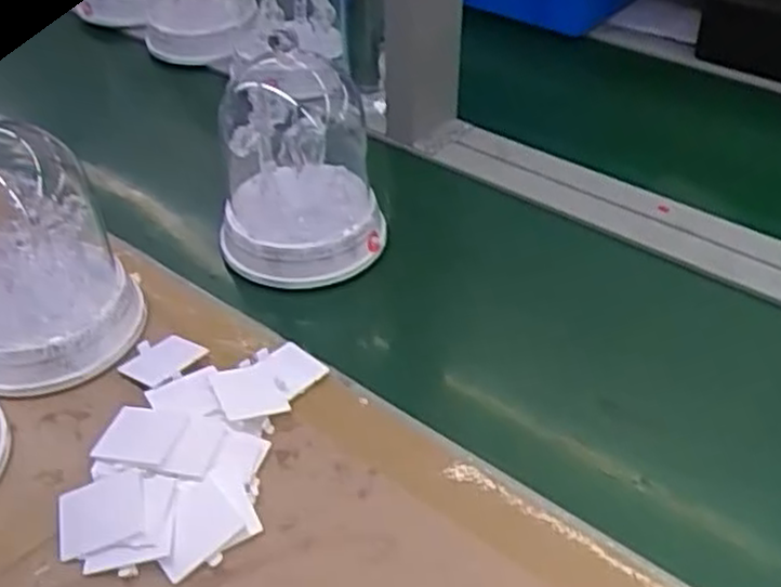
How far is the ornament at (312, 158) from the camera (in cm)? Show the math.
Edges: (282, 28), (285, 289)
Real span ≈ 23.3 cm
Apparent span = √((285 − 282)² + (289 − 28)²) = 261 px
Focal length ≈ 830 px
Distance = focal length × real span ÷ apparent span = 830 × 23.3 ÷ 261 = 74.1 cm
